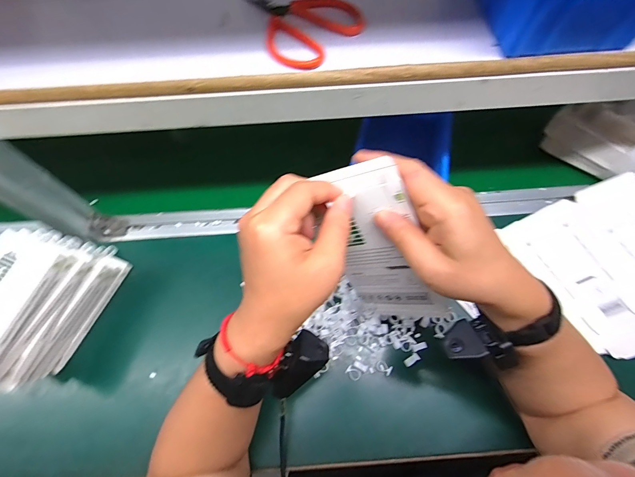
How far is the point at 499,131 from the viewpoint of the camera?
54.9 cm

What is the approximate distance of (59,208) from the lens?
1.329 ft

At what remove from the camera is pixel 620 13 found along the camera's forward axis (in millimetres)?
254

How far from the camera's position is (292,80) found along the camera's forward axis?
0.293 meters

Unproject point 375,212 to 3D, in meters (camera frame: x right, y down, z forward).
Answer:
(0.045, -0.020, 0.250)

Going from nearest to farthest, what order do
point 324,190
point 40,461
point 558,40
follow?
point 324,190, point 558,40, point 40,461

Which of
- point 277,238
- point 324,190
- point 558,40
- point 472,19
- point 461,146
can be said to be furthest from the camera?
point 461,146

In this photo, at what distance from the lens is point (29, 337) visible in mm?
326

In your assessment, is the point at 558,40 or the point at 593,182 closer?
the point at 558,40

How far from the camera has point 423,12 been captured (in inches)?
14.16

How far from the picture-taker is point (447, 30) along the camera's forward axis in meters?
0.339

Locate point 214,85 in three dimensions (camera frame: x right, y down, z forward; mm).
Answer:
(-95, -141, 294)

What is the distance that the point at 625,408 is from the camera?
0.289m

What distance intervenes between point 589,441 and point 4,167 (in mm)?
604

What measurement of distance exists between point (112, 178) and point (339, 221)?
507mm

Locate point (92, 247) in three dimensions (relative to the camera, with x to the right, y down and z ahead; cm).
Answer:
(-30.0, 1.3, 42.5)

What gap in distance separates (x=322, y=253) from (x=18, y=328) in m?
0.320

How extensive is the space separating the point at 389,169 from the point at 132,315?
0.502 m

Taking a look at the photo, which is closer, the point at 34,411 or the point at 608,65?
the point at 608,65

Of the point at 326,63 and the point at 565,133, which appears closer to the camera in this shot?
the point at 326,63

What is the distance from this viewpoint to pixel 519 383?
30.4 centimetres

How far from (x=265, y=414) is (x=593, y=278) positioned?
436 mm

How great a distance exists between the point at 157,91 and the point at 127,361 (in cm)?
41.0
